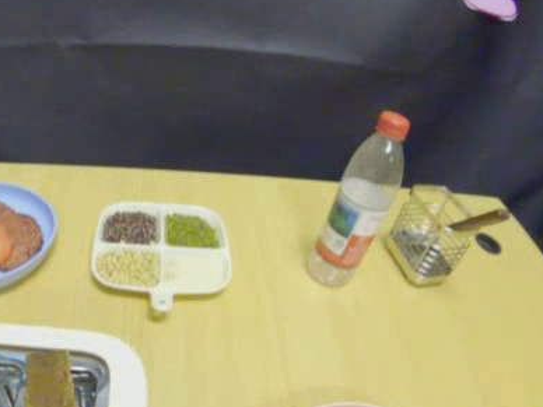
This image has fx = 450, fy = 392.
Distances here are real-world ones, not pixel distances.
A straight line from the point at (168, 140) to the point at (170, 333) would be 0.453m long.
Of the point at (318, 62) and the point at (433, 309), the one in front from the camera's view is the point at (433, 309).
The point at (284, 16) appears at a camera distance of 0.723m.
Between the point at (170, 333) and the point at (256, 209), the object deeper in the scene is the point at (256, 209).
